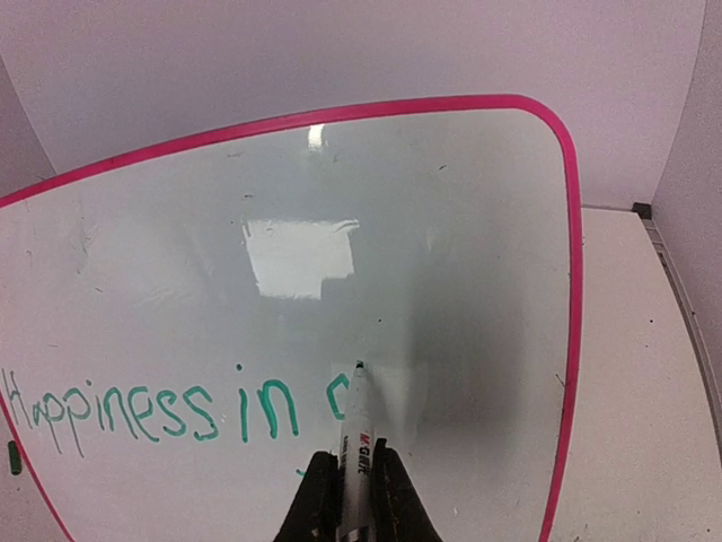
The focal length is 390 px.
(1) Camera-to-point at <411, 27> range?
A: 0.384 meters
B: 0.183 meters
C: 0.042 meters
D: 0.087 meters
Solution: A: 0.384 meters
(2) How far into the scene is the point at <525, 471>, counting from the camera?
A: 0.296 meters
B: 0.162 meters
C: 0.543 meters
Solution: B: 0.162 meters
(3) What's the straight distance from the point at <614, 329> over to the point at <411, 27>?
A: 0.651 meters
B: 0.238 meters
C: 0.144 meters
D: 0.393 meters
Solution: D: 0.393 meters
(4) Which is further into the scene, the point at <614, 329> or the point at <213, 51>?
A: the point at <213, 51>
B: the point at <614, 329>
Solution: A: the point at <213, 51>
